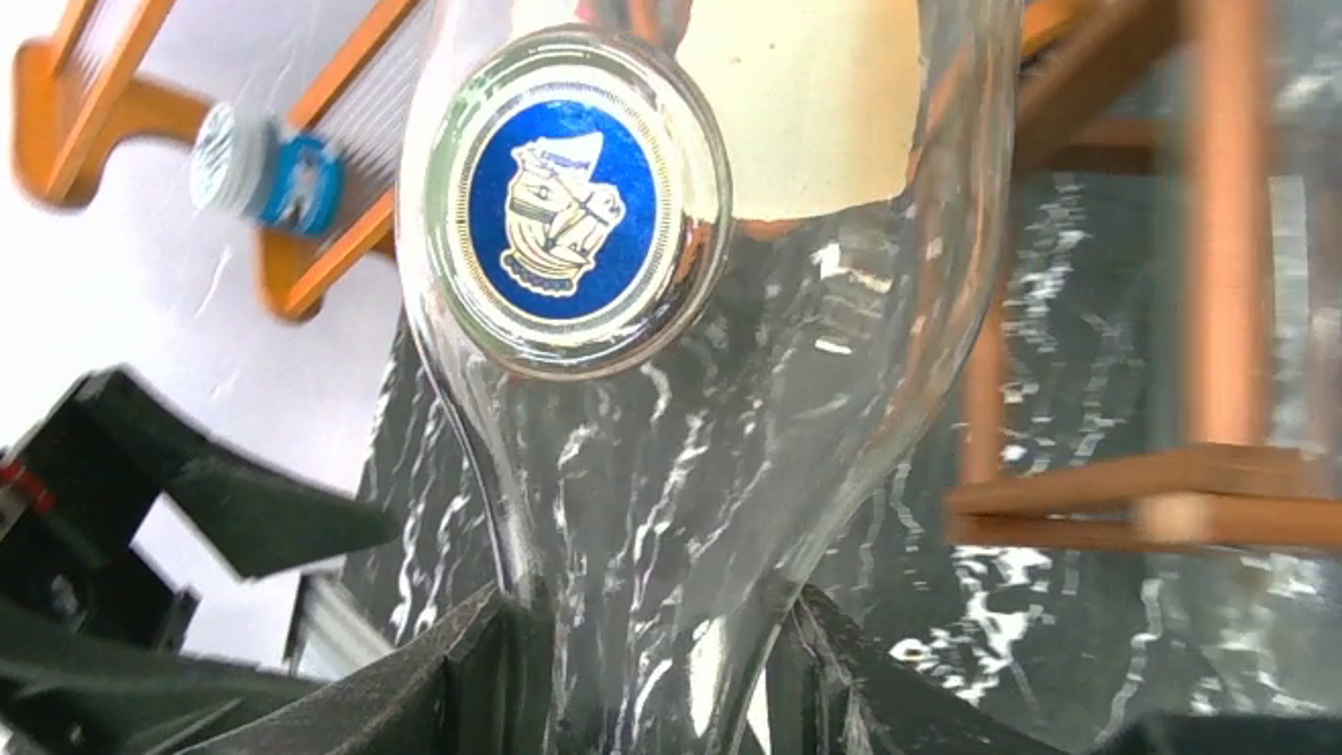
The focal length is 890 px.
Is the bottle at (x=265, y=171)'s width under 3 cm? No
which one closer to camera, the bottle at (x=265, y=171) or the rack at (x=1224, y=491)? rack
